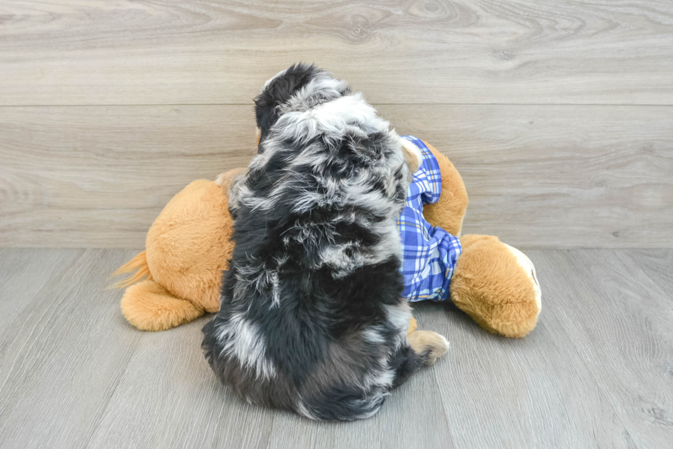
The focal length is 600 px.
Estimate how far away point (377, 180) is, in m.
0.544
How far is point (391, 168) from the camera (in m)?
0.554
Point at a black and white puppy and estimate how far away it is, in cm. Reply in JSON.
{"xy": [318, 256], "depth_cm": 52.5}
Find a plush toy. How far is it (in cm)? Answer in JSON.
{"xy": [209, 249], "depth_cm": 63.8}
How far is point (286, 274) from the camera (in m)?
0.528
